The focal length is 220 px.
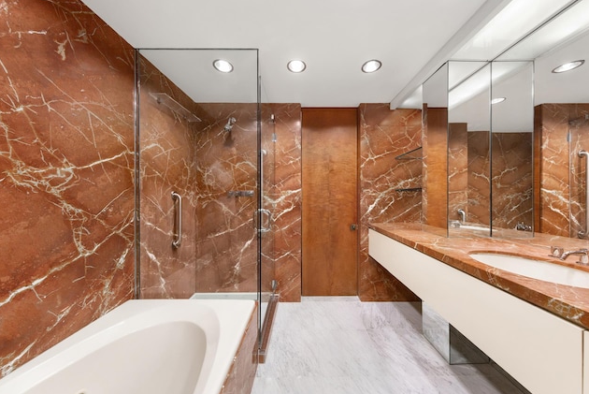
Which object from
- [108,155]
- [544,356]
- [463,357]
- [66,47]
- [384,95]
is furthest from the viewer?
[384,95]

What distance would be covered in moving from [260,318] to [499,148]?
2.01 m

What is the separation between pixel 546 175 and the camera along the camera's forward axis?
1236 mm

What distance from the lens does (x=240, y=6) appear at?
1.20m

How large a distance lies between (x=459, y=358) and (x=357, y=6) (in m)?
2.34

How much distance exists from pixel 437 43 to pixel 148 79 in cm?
202

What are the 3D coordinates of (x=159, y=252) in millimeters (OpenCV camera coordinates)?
(-1013, 415, 1652)

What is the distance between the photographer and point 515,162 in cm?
137

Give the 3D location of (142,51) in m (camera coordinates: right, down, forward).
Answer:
(-1.07, -1.02, 1.56)

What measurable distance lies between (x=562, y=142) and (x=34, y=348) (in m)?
2.67

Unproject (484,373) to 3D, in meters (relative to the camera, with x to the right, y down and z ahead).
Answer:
(1.26, 1.17, 1.46)

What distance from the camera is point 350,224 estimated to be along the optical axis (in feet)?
8.39

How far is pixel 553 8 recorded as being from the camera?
111 centimetres

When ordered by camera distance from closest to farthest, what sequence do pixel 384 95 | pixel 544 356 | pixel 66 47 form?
pixel 544 356
pixel 66 47
pixel 384 95

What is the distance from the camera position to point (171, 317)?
1.24 metres

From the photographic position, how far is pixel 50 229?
1.01m

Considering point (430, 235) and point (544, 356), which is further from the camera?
point (430, 235)

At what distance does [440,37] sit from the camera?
1436 millimetres

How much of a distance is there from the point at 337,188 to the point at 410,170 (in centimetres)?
84

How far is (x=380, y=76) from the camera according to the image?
1922 millimetres

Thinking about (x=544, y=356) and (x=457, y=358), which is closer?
(x=544, y=356)

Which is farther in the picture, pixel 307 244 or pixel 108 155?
pixel 307 244

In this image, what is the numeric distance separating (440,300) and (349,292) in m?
1.35
